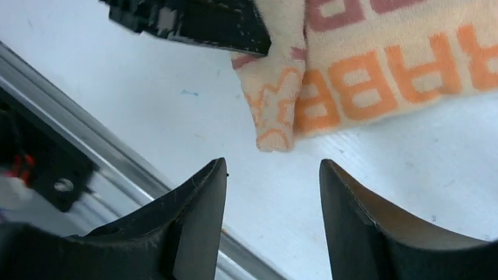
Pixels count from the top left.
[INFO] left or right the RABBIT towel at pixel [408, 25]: Right
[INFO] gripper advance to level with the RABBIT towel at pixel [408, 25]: 104 millimetres
